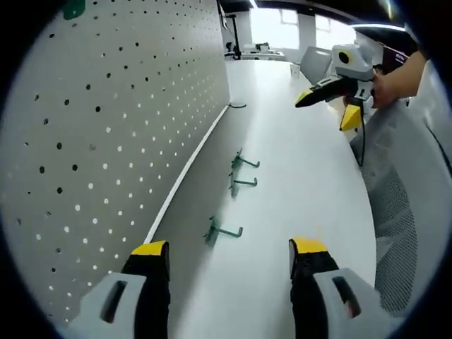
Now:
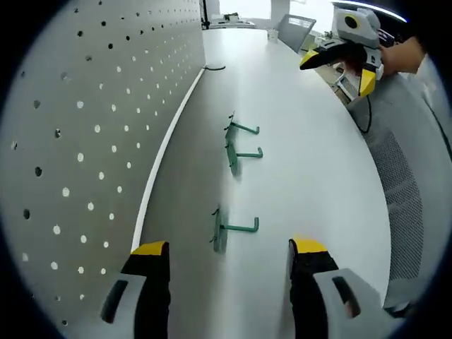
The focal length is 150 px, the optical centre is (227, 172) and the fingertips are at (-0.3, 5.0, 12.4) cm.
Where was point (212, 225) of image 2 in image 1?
[208, 226]
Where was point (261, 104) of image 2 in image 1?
[267, 143]
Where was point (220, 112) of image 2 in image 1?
[231, 148]
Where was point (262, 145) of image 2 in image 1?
[258, 176]
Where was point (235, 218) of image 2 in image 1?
[225, 225]
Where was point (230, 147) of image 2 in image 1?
[232, 176]
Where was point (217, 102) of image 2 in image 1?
[231, 139]
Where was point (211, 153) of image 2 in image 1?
[218, 178]
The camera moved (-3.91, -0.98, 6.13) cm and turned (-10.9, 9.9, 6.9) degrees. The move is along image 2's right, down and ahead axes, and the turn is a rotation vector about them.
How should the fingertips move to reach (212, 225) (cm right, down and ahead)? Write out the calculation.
Match in image 1: (208, 226)
Lens distortion: small
With the camera's turn undone = (208, 226) rotated by (10.9, -9.9, -6.9) degrees = (187, 200)
Parallax in x = 187 − 212 = -25 px
Pixels from centre = 187 − 227 = -40 px
Depth = (focal length × move right − pixels from centre × move ahead) / parallax = (150 × (-3.91) − (-40) × 6.13) / (-25) = (-586.5 − (-245.2)) / (-25) = -341.3 / (-25) = 13.7 cm
Right of the camera ≈ -1.4 cm
Down from the camera ≈ 5.1 cm
From the fingertips = (right, down, depth) − fingertips = (-1.4, 5.1, 13.7) − (-0.3, 5.0, 12.4) = (-1.1, 0.1, 1.3) cm
Is that point where the fingertips would close? maybe
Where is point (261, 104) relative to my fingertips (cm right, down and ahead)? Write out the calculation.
Match in image 1: (267, 143)
Lens distortion: too large to triangulate
Depth by eye ≈ 23.6 cm
Right of the camera ≈ 5.9 cm
Down from the camera ≈ -11.7 cm
From the fingertips = (right, down, depth) − fingertips = (5.9, -11.7, 23.6) − (-0.3, 5.0, 12.4) = (6.2, -16.7, 11.2) cm
Is that point where the fingertips would close? no
